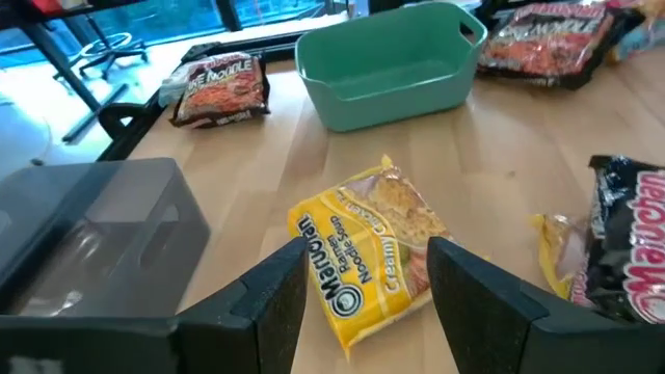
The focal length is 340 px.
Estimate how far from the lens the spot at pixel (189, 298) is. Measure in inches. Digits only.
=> 11.5
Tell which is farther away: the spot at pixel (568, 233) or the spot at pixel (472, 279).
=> spot at pixel (568, 233)
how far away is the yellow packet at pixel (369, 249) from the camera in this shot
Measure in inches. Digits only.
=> 9.8
